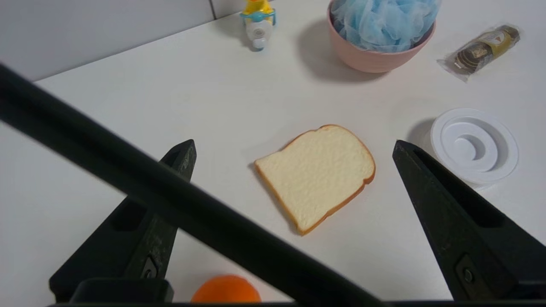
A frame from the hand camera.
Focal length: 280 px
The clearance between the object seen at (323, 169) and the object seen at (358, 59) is 0.092 meters.
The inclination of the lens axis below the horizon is 64°.
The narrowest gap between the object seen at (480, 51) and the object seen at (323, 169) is 0.209 meters.
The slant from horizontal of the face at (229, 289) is 32°.
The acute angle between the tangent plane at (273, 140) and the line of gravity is 90°.
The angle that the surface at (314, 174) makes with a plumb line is 90°.
